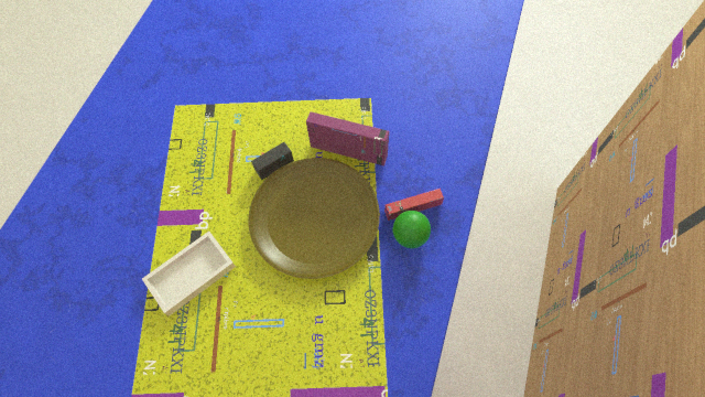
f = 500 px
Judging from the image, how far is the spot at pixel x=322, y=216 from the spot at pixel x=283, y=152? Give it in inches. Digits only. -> 4
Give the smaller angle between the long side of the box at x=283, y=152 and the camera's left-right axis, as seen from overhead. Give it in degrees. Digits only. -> 35
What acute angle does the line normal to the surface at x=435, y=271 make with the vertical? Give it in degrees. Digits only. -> 0
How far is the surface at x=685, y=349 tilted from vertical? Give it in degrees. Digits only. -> 0
